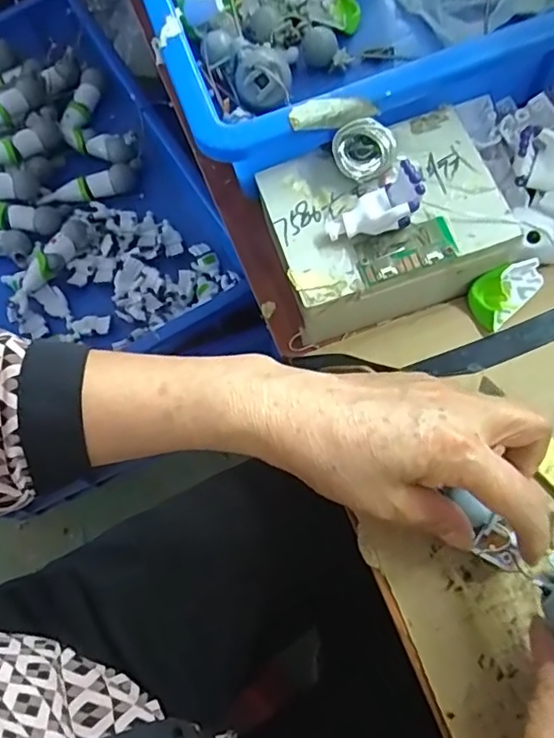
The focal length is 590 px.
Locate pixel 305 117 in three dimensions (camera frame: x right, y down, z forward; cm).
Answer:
(1.5, -13.2, 31.0)

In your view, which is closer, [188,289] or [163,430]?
[163,430]

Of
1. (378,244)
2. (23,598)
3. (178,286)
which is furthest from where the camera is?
(178,286)

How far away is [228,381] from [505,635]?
184 millimetres

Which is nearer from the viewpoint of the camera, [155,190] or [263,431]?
[263,431]

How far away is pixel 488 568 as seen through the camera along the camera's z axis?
0.299 metres

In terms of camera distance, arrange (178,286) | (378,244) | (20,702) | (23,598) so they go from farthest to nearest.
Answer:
(178,286) > (23,598) > (378,244) > (20,702)

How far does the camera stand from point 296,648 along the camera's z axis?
1.463 ft

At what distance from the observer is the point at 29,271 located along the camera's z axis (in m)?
0.719

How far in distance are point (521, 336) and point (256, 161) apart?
17.9 centimetres

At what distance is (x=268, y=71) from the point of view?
0.374 metres

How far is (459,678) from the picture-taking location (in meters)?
0.285

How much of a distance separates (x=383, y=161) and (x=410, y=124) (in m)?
0.040

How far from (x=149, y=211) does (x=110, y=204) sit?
53mm

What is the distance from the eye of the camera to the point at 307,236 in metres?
0.322

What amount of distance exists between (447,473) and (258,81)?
27.6cm

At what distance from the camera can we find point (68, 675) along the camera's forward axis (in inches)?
12.03

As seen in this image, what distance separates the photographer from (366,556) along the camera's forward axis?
312 mm

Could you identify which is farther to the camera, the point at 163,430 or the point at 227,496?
the point at 227,496

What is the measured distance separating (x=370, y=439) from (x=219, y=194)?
8.88 inches

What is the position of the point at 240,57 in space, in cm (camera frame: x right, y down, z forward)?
(-2.4, -20.5, 38.8)

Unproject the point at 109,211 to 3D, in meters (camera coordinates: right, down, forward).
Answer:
(-0.215, -0.202, 0.757)

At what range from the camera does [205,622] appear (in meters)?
0.386
